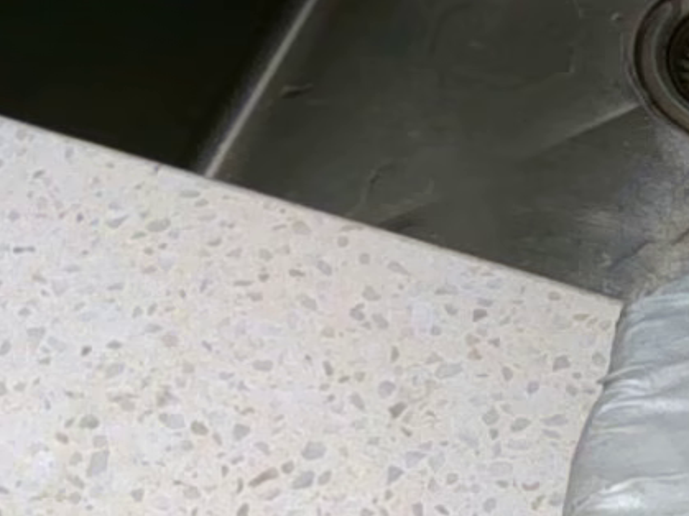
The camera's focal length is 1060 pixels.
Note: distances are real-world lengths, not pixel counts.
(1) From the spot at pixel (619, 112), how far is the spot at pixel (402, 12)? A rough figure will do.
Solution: 14 cm.
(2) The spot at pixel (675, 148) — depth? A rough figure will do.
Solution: 55 cm.
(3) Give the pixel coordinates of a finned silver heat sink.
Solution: I'd need a view that shows the finned silver heat sink, and this one doesn't.
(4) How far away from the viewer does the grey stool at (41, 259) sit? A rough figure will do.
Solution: The camera can't see the grey stool from here.
